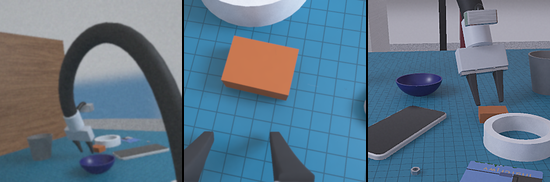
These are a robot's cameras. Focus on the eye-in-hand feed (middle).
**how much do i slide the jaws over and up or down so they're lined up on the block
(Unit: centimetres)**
Before approaching the block, the arm must first move 1.2 centimetres to the right and 4.3 centimetres up.

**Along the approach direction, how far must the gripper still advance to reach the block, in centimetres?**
Counting only the direction the gripper points, the block is ahead of the jaw tips by 1.3 centimetres.

